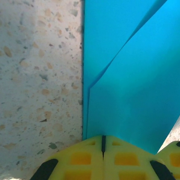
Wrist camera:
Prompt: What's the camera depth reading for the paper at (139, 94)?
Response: 9.7 centimeters

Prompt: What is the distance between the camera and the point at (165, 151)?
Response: 9.2 centimeters

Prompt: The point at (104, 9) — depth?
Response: 6.6 centimeters

